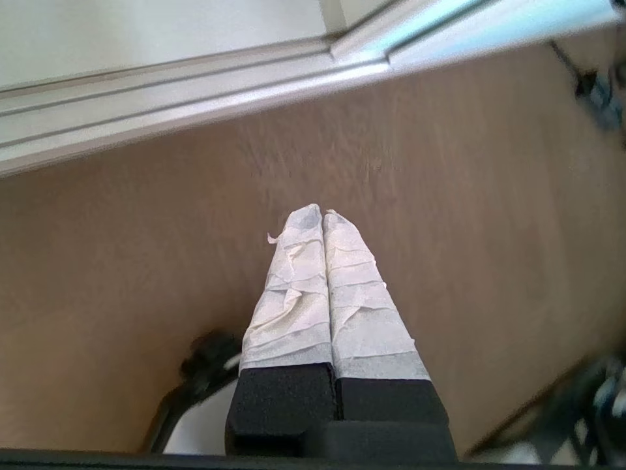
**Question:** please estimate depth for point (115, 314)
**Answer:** The depth is 69.4 cm.

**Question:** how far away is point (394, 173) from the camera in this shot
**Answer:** Somewhere near 111.0 cm.

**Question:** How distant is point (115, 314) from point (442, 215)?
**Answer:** My estimate is 86.1 cm.

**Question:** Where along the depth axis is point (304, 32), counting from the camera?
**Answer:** That's 87.0 cm.

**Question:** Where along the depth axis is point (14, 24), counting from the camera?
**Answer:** 56.8 cm from the camera.

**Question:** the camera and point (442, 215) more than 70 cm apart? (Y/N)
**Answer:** Y

